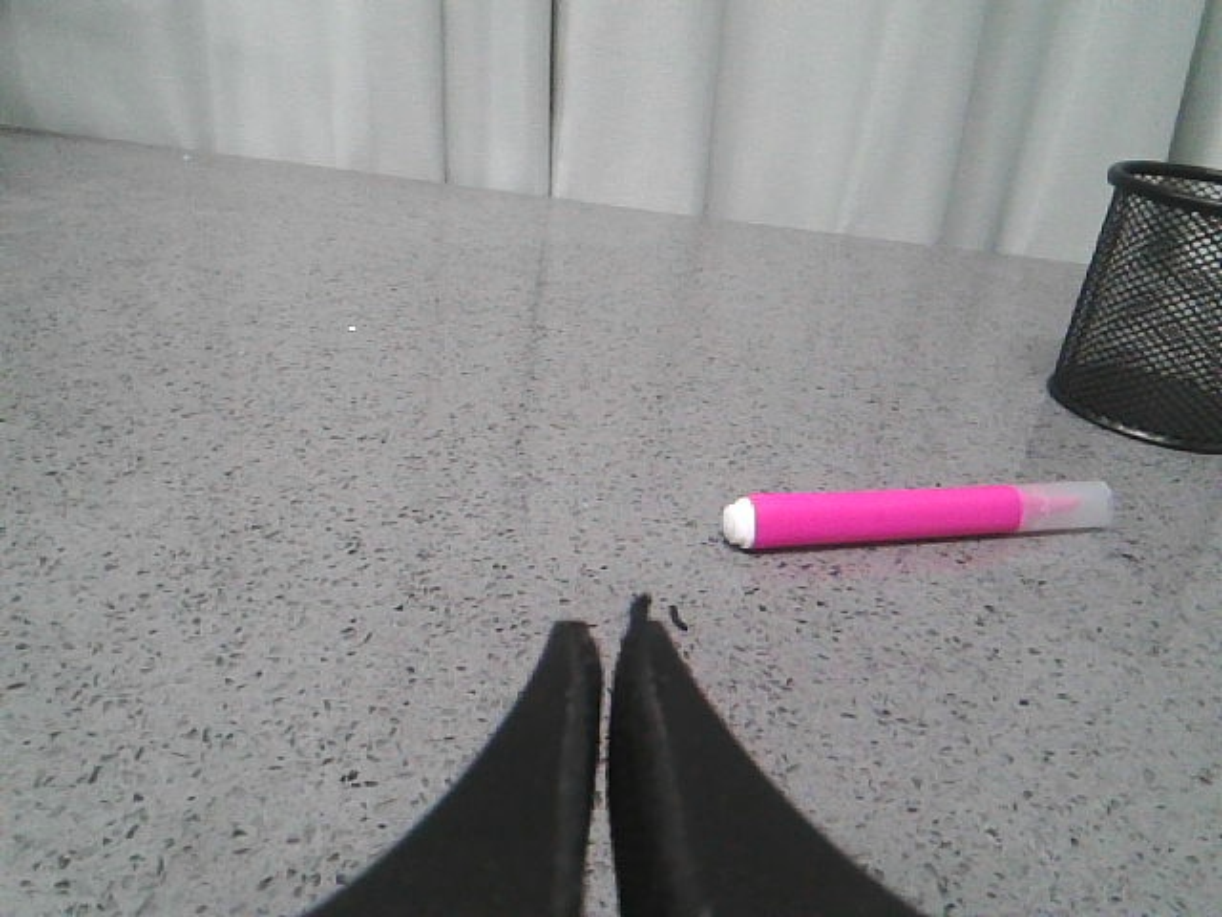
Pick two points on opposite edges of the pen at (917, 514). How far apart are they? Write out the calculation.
Physical size ~ 1.5 cm
Opposite edges: (916, 489), (918, 537)
Size in the image = sqrt((918 - 916)**2 + (537 - 489)**2) = 48 px
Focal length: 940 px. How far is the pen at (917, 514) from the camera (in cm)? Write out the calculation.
Depth = focal length * physical size / size in the image = 940 * 1.5 / 48 = 29.4 cm
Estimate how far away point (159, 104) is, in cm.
62.3
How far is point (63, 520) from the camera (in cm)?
25.6
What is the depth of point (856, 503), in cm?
28.2
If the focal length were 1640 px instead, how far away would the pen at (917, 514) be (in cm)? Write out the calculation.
Depth = focal length * physical size / size in the image = 1640 * 1.5 / 48 = 51.2 cm
